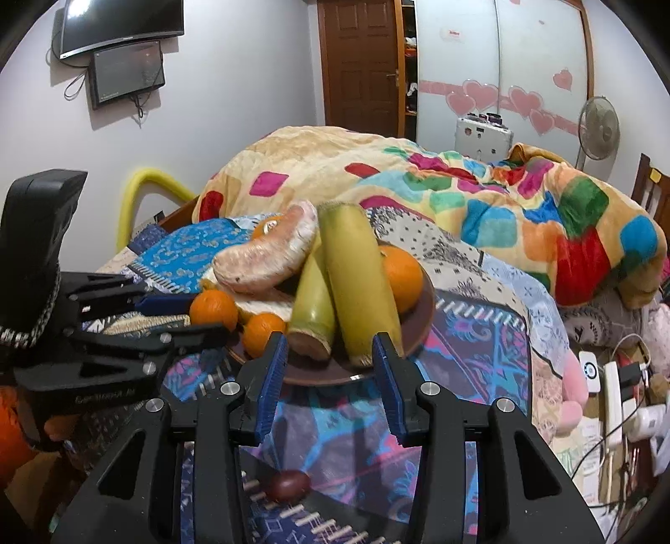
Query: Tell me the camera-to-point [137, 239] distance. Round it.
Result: I'd say 21 in.
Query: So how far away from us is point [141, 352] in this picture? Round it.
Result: I'd say 4 in.
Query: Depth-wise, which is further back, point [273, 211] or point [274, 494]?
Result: Point [273, 211] is further.
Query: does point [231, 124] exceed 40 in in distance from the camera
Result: Yes.
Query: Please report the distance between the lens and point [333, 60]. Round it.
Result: 76 in from the camera.
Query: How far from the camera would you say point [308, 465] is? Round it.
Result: Depth: 5 in.
